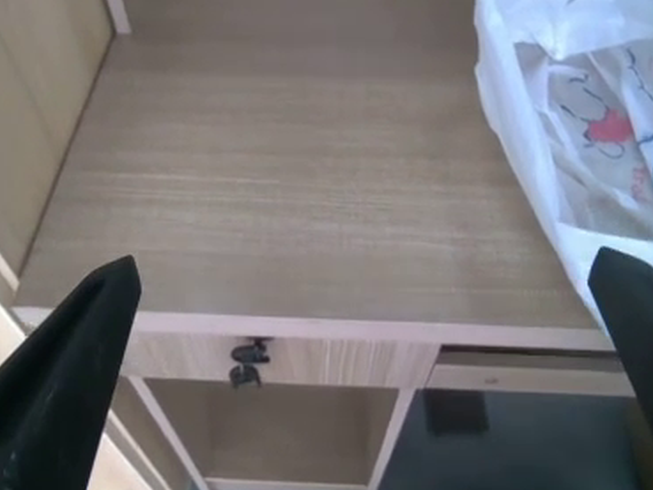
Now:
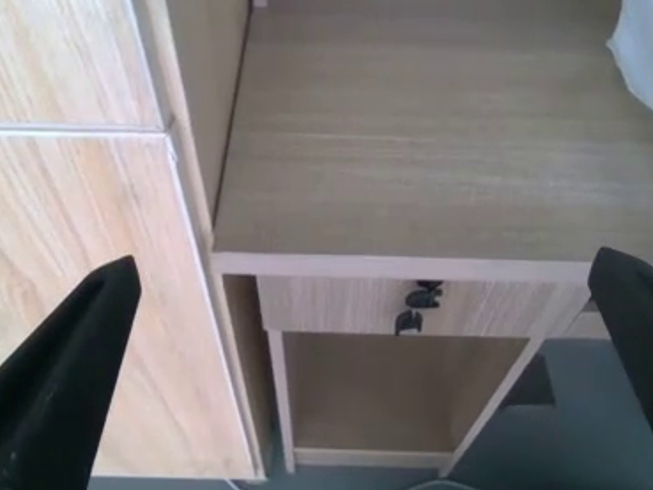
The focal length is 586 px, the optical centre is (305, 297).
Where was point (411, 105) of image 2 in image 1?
[260, 142]
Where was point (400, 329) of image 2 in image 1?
[238, 382]
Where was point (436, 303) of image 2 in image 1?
[265, 358]
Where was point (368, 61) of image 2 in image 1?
[226, 93]
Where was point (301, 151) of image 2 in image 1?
[130, 193]
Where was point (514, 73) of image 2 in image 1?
[378, 107]
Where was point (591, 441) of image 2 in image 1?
[523, 471]
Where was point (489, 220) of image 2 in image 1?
[315, 272]
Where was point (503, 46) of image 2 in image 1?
[373, 78]
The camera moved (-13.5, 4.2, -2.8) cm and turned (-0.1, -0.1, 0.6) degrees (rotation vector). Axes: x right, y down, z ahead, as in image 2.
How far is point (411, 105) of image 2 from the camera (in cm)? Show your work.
Match in image 1: (260, 142)
Lens distortion: small
With the camera's turn undone = (260, 142) rotated by (0.1, 0.1, -0.6) degrees = (259, 141)
Shift in x = 259 - 411 = -152 px
Pixels from centre = 259 - 305 = -46 px
Depth = (focal length * move right - pixels from centre * move ahead) / shift = (586 * (-13.5) - (-46) * (-2.8)) / (-152) = (-7911 - 128.8) / (-152) = -8039.8 / (-152) = 52.9 cm
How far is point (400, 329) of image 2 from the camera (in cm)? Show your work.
Match in image 1: (238, 382)
Lens distortion: small
With the camera's turn undone = (238, 382) rotated by (0.1, 0.1, -0.6) degrees = (240, 382)
Shift in x = 240 - 400 = -160 px
Pixels from centre = 240 - 305 = -65 px
Depth = (focal length * move right - pixels from centre * move ahead) / shift = (586 * (-13.5) - (-65) * (-2.8)) / (-160) = (-7911 - 182) / (-160) = -8093 / (-160) = 50.6 cm
